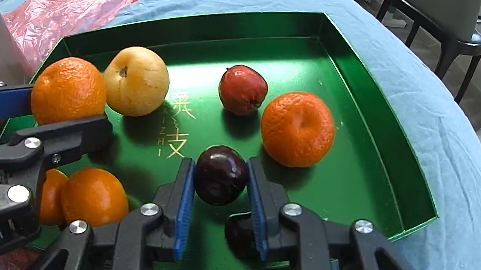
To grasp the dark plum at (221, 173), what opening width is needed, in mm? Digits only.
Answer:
25
